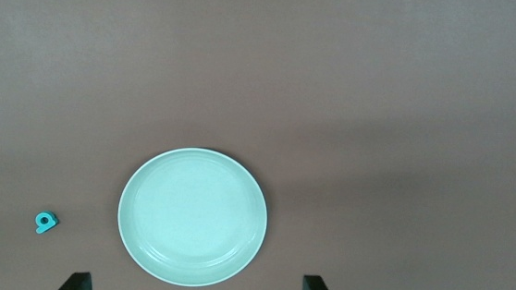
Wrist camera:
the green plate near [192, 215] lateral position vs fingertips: 3.0 cm left.
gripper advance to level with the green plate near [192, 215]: 32.9 cm.
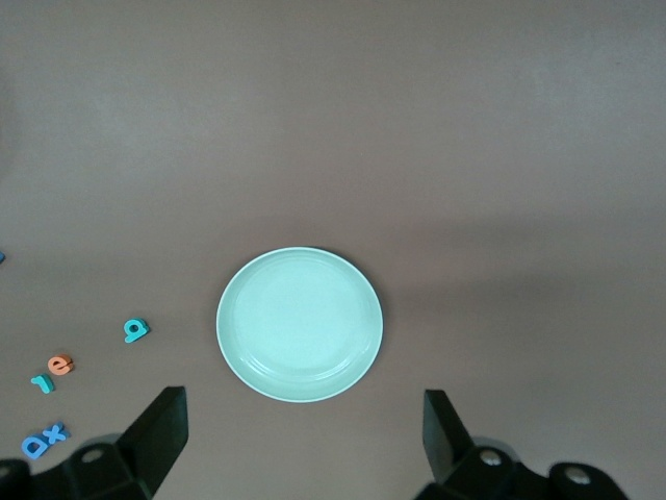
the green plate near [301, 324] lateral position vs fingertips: 2.9 cm left.
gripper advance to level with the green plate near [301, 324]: 33.2 cm.
